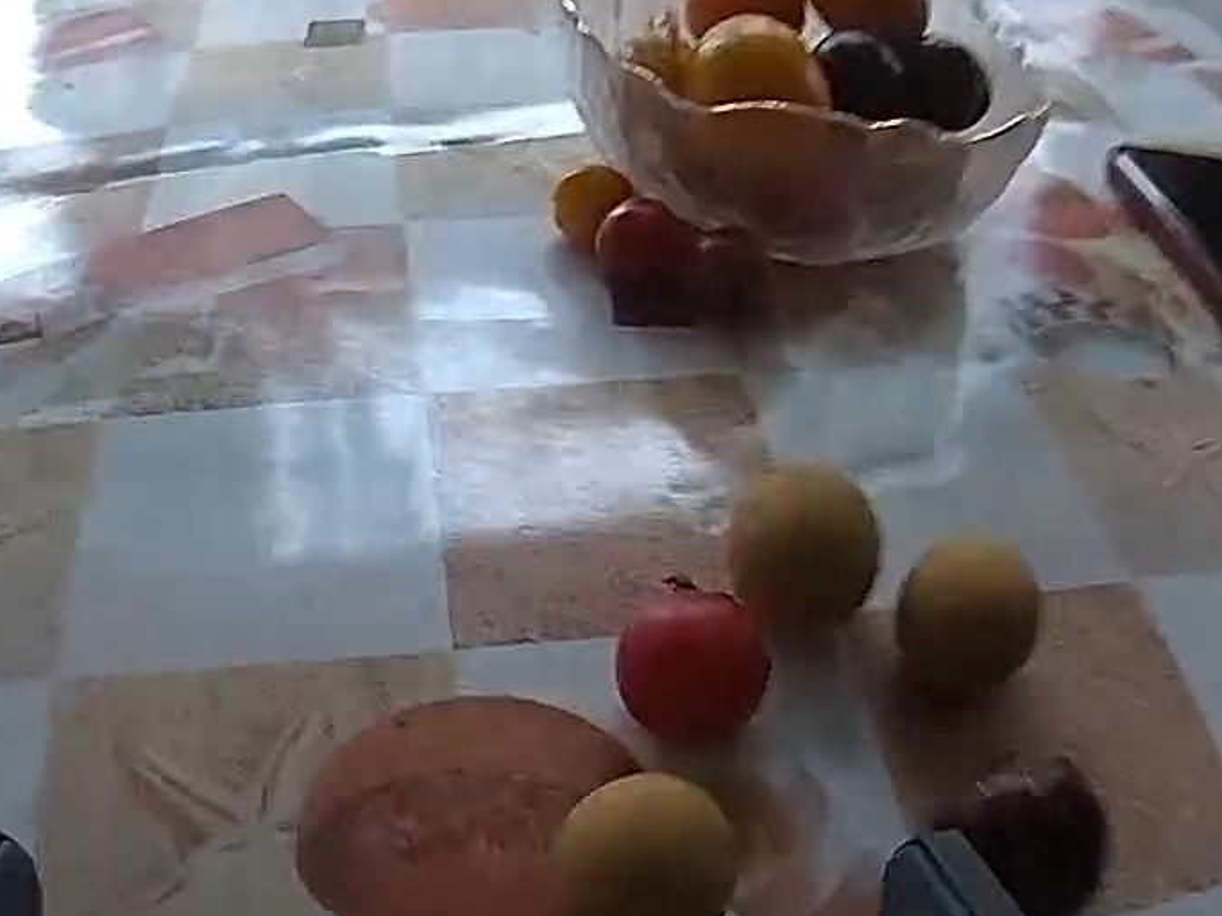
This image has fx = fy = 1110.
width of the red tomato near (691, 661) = 22 mm.
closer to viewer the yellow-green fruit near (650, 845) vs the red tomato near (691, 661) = The yellow-green fruit.
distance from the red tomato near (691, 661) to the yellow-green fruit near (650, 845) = 33 mm.
